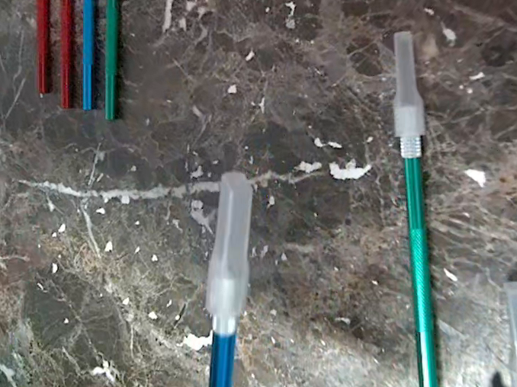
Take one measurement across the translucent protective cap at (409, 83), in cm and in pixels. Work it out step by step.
Real span ≈ 4.2 cm
Edge pixels: (409, 32), (409, 138)
Span in pixels = 138 - 32 = 106 px
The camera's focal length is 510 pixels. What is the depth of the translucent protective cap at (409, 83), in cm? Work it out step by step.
Depth = focal length · real span / span in pixels = 510 · 4.2 / 106 = 20.2 cm
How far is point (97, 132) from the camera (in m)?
0.347
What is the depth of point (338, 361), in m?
0.243
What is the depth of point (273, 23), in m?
0.260
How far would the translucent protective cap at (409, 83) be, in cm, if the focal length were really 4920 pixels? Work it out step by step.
Depth = focal length · real span / span in pixels = 4920 · 4.2 / 106 = 194.9 cm
